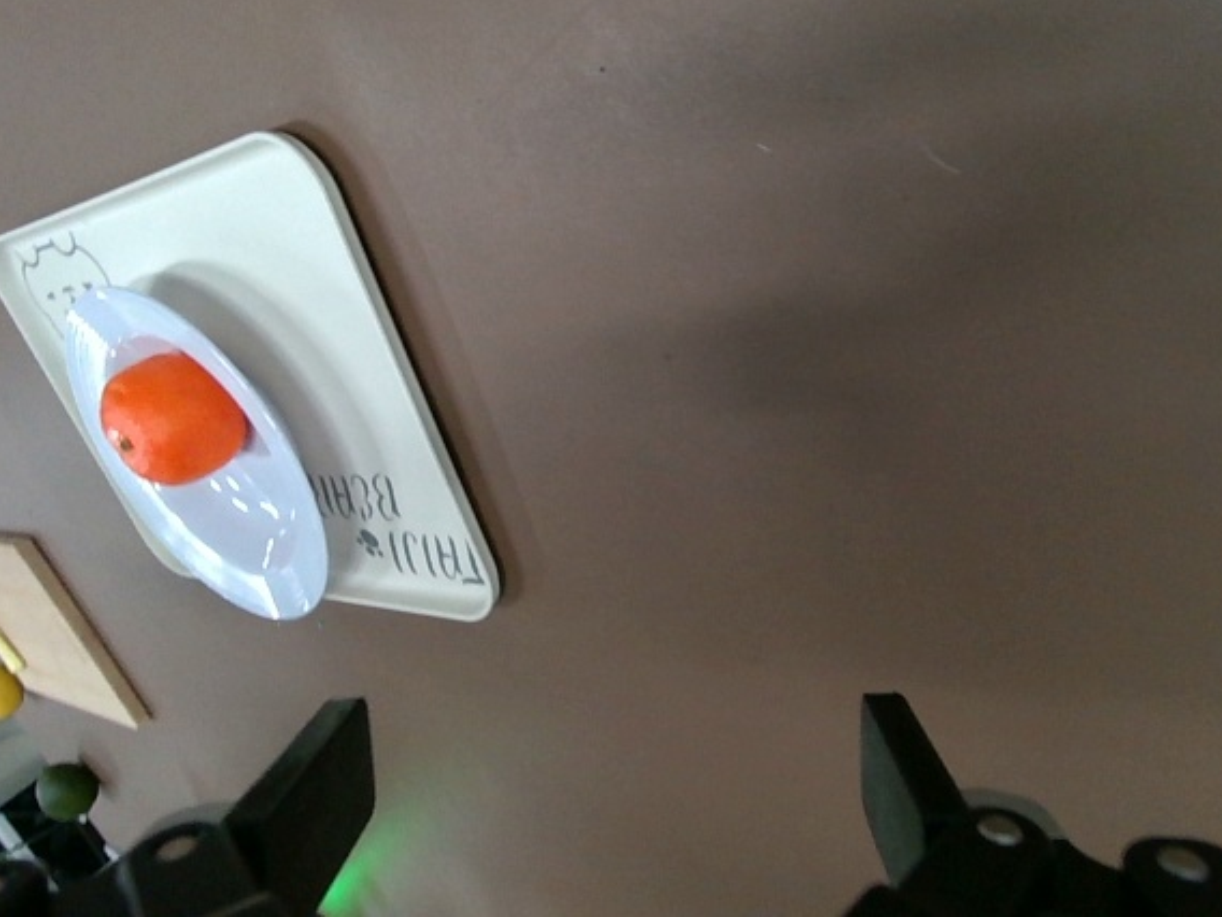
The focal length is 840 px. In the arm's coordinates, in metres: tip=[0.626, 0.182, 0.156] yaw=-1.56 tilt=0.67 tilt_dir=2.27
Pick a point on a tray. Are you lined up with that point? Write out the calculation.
Tray: pixel (349, 358)
Where the gripper would land if lowered vertically: (879, 377)
Error right in the picture ≈ -0.267 m
Error up in the picture ≈ -0.055 m, ignoring height (the point only appears above the landing spot because of the viewpoint)
Picture right, in the arm's axes = (cos(yaw), sin(yaw)) = (cos(-1.56), sin(-1.56)) = (0.011, -1.000)
Picture up, in the arm's axes = (-sin(yaw), cos(yaw)) = (1.000, 0.011)
Move = error right * picture right + error up * picture up = -0.267 * (0.011, -1.000) + (-0.055) * (1.000, 0.011) = (-0.058, 0.266) m
Target = tip + move = (0.626, 0.182) + (-0.058, 0.266) = (0.568, 0.448) m
Distance to move = sqrt((-0.058)^2 + 0.266^2) = 0.272 m
Lined up (within 0.02 m)? 0.272 >= 0.02, so no
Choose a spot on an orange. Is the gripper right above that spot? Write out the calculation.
Orange: pixel (171, 420)
Where the gripper would land if lowered vertically: (879, 377)
Error right in the picture ≈ -0.366 m
Error up in the picture ≈ -0.095 m
Picture right, in the arm's axes = (cos(yaw), sin(yaw)) = (cos(-1.56), sin(-1.56)) = (0.011, -1.000)
Picture up, in the arm's axes = (-sin(yaw), cos(yaw)) = (1.000, 0.011)
Move = error right * picture right + error up * picture up = -0.366 * (0.011, -1.000) + (-0.095) * (1.000, 0.011) = (-0.099, 0.365) m
Target = tip + move = (0.626, 0.182) + (-0.099, 0.365) = (0.527, 0.547) m
Distance to move = sqrt((-0.099)^2 + 0.365^2) = 0.378 m
Lined up (within 0.02 m)? 0.378 >= 0.02, so no
